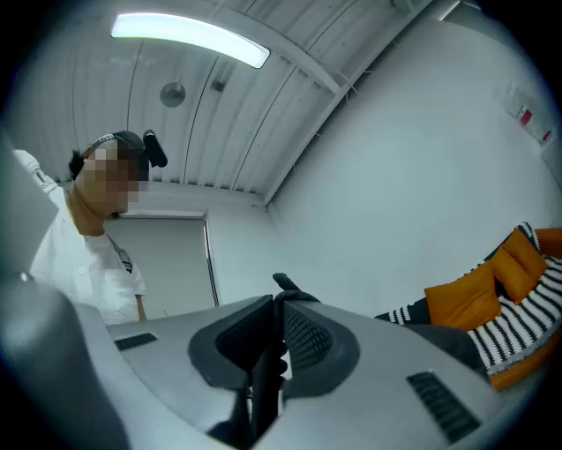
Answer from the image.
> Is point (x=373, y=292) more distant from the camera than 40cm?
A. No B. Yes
B
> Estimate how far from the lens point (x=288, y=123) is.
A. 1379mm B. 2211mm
A
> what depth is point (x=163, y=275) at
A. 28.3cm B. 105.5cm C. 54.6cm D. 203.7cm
B
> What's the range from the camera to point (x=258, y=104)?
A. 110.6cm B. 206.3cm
A
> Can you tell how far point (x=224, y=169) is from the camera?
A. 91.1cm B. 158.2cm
B
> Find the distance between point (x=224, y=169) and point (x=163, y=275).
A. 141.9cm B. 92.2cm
A
